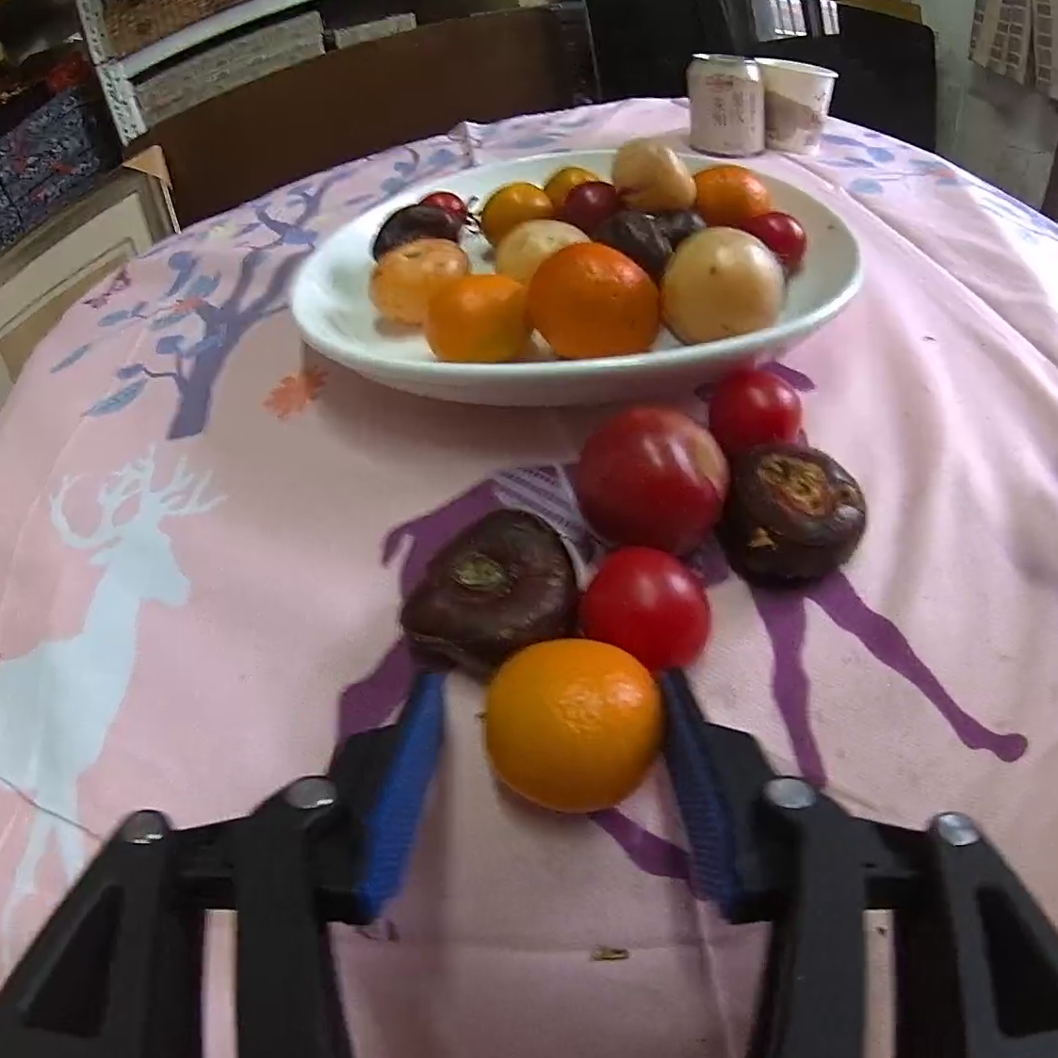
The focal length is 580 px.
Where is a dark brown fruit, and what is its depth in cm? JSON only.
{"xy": [496, 590], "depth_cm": 13.5}
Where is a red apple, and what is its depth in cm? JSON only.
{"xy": [652, 476], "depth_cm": 13.5}
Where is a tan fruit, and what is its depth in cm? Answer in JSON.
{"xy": [725, 284], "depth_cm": 15.0}
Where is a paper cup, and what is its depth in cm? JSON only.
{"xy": [799, 92], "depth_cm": 33.9}
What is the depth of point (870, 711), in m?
0.123
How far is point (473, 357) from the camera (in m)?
0.188
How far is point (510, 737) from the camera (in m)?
0.106
